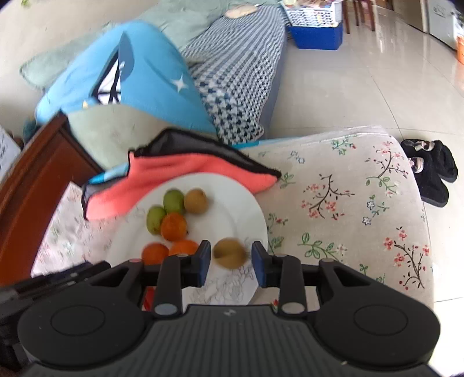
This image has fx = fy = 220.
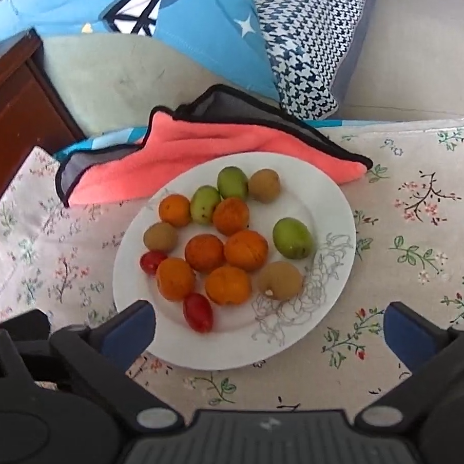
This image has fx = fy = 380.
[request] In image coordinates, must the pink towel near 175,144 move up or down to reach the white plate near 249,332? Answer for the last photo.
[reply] Down
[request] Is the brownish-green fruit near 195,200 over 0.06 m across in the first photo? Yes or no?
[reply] No
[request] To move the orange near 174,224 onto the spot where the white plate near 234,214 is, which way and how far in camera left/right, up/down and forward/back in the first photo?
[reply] 0.062 m right, 0.011 m up and 0.002 m forward
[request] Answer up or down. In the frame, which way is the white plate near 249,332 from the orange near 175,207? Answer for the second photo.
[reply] Down
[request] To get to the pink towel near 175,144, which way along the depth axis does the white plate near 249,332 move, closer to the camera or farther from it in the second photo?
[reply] Farther
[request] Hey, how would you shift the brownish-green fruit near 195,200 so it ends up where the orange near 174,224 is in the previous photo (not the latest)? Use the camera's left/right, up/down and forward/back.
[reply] 0.020 m left, 0.024 m down and 0.014 m back
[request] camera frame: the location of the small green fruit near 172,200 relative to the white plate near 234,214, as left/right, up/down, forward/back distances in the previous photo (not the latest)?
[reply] 0.069 m left, 0.013 m up and 0.021 m forward
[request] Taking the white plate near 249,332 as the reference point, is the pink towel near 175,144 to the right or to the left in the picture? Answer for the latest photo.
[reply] Left
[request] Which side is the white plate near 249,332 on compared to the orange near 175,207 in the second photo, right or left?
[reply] Right
